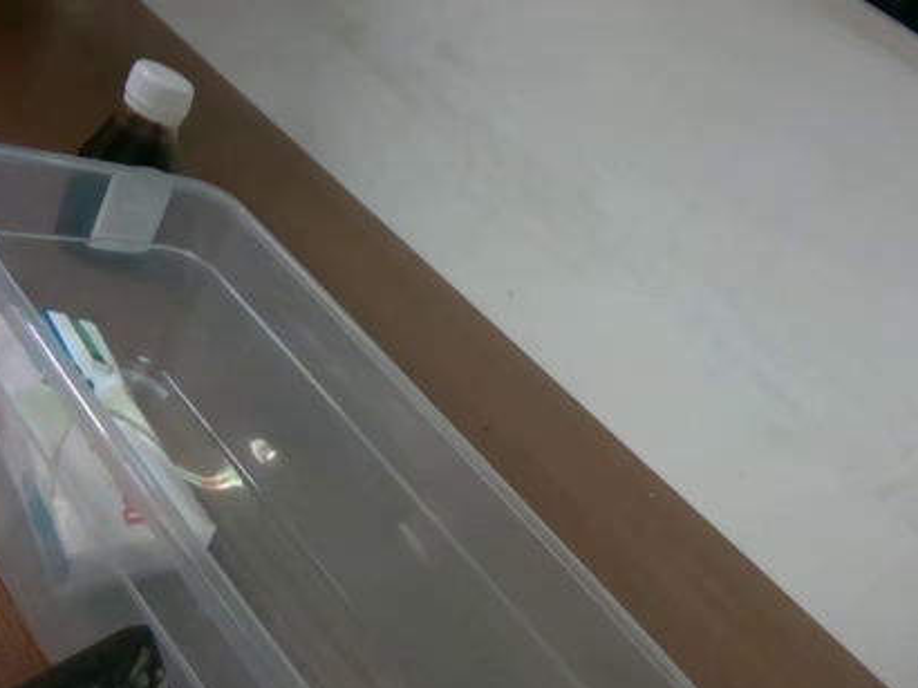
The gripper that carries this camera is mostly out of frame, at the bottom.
Q: Measure how far the container @ (413, 664) is from the gripper's fingertips. Measure in inches. Reply in plain English.
A: My estimate: 9.4 inches.
